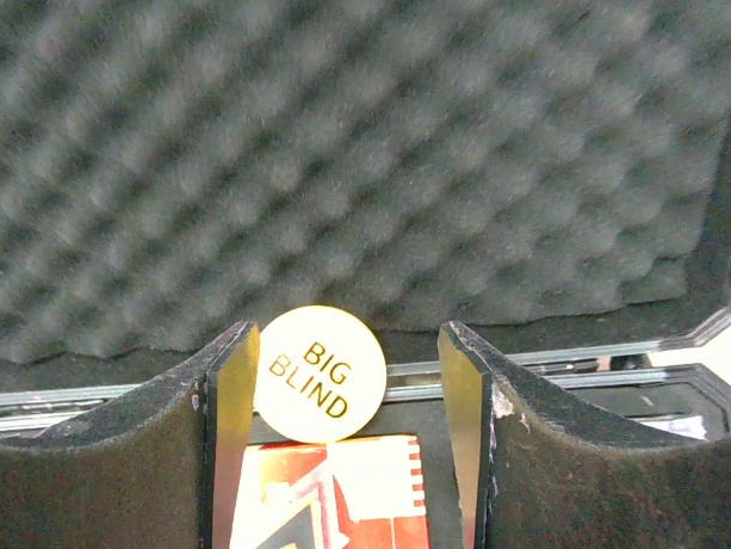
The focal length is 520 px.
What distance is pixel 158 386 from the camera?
95 mm

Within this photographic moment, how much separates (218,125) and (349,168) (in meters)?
0.05

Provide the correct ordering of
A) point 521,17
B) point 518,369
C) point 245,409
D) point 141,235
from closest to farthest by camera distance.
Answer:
point 518,369, point 245,409, point 521,17, point 141,235

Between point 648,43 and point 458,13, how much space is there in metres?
0.06

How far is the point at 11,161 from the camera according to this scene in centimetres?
17.5

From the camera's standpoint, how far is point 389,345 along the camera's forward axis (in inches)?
7.93

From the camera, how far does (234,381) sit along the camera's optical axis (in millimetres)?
116

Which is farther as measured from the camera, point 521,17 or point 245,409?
point 521,17

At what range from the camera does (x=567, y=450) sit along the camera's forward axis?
0.204 feet

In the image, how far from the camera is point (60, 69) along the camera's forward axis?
0.16 metres

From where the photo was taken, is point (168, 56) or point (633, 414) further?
point (633, 414)

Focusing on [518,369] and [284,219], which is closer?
[518,369]

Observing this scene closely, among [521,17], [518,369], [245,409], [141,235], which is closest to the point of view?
[518,369]

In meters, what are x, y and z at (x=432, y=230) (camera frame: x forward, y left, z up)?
(0.192, -0.025, 0.016)

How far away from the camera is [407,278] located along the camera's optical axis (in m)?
0.20

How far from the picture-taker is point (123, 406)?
0.09 metres

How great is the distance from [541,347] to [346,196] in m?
0.09

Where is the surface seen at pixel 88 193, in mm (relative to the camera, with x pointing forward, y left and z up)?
(181, 98, 29)

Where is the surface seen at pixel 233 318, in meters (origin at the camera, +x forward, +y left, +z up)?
(0.201, 0.052, -0.017)

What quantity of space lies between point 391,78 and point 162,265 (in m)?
0.11

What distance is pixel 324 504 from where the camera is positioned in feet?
0.59

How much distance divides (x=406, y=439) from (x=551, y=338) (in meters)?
0.07

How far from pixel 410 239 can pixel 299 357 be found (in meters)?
0.06
